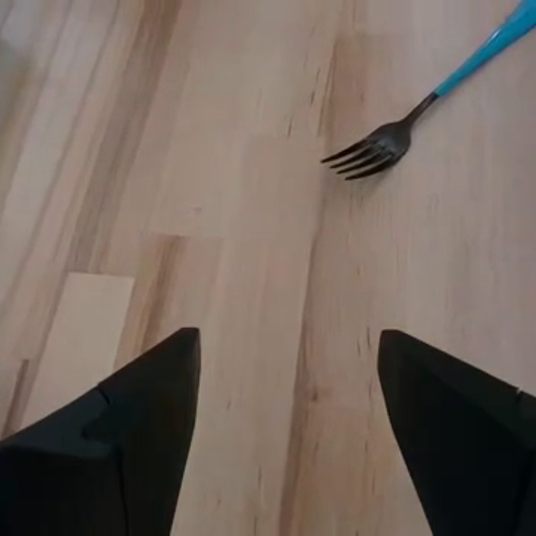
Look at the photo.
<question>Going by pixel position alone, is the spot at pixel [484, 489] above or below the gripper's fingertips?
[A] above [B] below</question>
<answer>B</answer>
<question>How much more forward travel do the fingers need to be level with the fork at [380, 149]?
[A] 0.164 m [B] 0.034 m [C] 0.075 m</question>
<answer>A</answer>
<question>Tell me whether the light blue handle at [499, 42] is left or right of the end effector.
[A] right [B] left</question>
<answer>A</answer>
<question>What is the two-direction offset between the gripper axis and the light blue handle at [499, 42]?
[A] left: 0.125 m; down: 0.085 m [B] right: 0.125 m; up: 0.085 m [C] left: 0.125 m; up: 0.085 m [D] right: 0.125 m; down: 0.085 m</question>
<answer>B</answer>
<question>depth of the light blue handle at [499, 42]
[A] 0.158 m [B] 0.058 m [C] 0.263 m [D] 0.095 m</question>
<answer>C</answer>
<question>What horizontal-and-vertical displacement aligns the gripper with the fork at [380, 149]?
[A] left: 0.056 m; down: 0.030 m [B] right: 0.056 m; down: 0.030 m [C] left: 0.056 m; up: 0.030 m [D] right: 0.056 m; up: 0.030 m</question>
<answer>D</answer>
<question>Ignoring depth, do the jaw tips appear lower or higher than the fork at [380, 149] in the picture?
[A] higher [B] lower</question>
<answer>B</answer>
